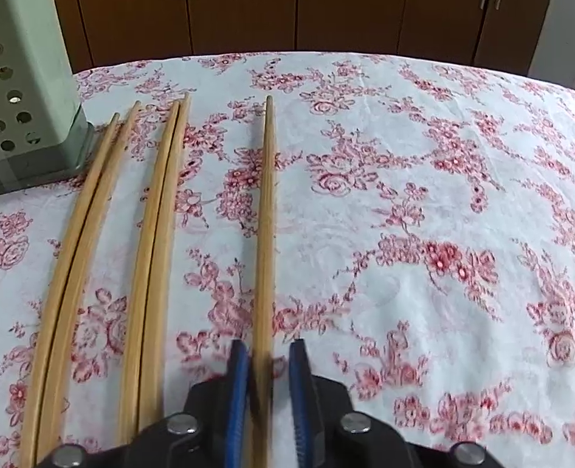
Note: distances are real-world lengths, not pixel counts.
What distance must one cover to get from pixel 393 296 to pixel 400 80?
8.37 inches

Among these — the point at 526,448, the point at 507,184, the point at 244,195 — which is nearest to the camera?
the point at 526,448

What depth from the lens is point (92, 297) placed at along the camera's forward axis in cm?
13.8

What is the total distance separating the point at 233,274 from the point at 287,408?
0.06 metres

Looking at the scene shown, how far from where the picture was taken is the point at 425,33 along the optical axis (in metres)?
1.27

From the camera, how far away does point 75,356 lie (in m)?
0.12

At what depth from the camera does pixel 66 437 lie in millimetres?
99

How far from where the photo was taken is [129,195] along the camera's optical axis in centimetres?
17.8

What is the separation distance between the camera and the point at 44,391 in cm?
10.6

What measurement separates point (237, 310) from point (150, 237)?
5.1 centimetres

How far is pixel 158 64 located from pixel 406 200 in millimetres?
233

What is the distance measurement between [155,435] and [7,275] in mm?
129

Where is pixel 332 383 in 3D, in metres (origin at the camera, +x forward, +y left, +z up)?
(0.095, -0.013, -0.040)

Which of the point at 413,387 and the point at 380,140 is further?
the point at 380,140

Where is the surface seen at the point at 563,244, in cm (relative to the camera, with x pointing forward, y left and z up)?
(17.2, -15.9, -0.3)

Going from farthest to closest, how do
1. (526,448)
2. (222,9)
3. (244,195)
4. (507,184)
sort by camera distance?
(222,9) → (507,184) → (244,195) → (526,448)

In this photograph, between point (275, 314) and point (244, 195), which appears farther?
point (244, 195)

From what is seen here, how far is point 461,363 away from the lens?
0.414 ft

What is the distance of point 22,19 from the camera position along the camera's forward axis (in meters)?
0.12

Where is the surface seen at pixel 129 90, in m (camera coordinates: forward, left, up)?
(0.254, 0.119, 0.112)

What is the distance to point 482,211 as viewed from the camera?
184mm

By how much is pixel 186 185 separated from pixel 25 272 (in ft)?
0.30

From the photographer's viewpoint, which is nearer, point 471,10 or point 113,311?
point 113,311
